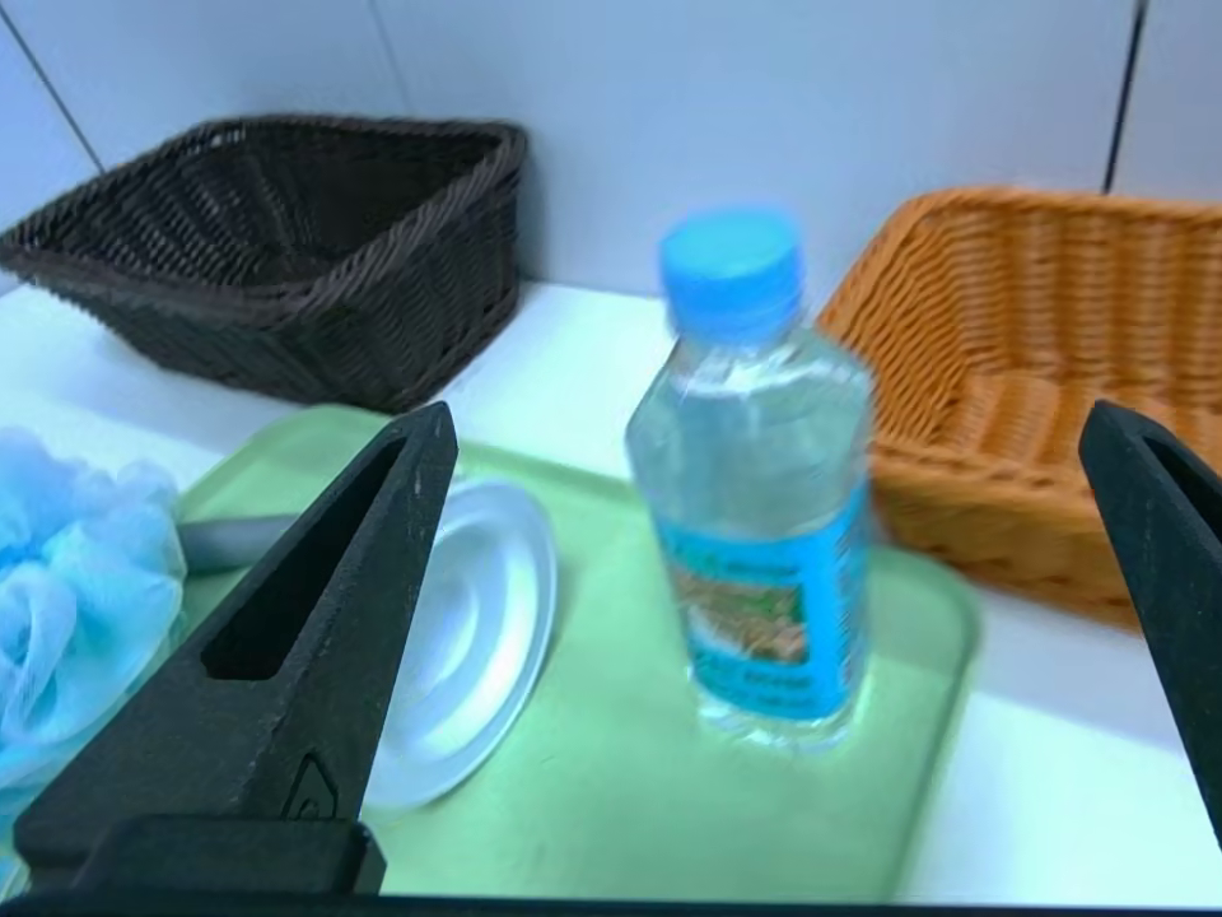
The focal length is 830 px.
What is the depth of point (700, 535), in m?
0.208
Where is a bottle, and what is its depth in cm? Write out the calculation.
Location: (754, 497)
Endpoints: (630, 470), (868, 477)
Span in pixels = √((868 - 630)² + (477 - 470)²) = 238 px
True span ≈ 6.1 cm
Depth = focal length · true span / span in pixels = 830 · 6.1 / 238 = 21.3 cm
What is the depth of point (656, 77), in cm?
42.9
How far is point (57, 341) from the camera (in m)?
0.607
